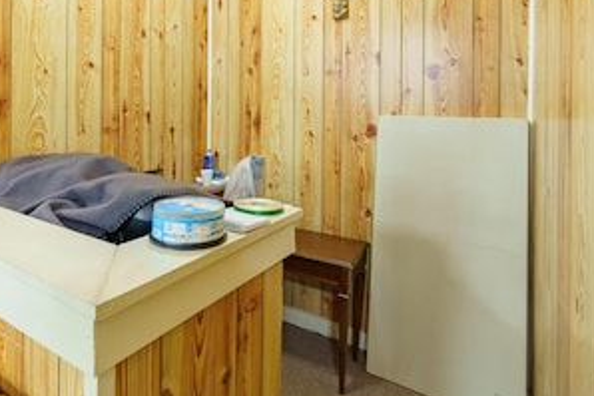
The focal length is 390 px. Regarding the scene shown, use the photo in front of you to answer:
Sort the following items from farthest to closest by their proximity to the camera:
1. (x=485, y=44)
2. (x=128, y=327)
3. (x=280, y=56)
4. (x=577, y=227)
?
(x=280, y=56)
(x=485, y=44)
(x=577, y=227)
(x=128, y=327)

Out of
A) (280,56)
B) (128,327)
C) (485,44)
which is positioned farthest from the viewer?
(280,56)

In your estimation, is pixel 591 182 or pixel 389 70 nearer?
pixel 591 182

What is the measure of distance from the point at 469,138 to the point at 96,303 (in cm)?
163

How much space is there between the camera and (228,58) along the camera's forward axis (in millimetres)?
2219

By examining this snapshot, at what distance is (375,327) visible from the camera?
6.59ft

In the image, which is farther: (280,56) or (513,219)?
(280,56)

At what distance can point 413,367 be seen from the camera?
195cm

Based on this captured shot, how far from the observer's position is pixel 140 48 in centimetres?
182

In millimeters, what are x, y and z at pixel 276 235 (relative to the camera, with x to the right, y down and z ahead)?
(-57, 61, 873)

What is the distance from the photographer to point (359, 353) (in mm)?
2187

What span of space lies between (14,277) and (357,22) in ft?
5.92

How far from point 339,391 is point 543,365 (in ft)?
2.56

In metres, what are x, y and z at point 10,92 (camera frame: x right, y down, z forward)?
(-1.08, -0.40, 1.30)

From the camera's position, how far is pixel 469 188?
1765 millimetres

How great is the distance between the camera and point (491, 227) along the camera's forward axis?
5.73 feet

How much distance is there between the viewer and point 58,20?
4.61 ft

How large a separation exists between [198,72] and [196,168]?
23.3 inches

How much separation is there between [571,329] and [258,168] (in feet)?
2.72

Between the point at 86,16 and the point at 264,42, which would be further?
the point at 264,42

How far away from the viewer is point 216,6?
2.18 metres

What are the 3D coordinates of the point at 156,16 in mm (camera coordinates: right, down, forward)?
(-773, -991, 1874)

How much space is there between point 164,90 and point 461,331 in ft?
5.84
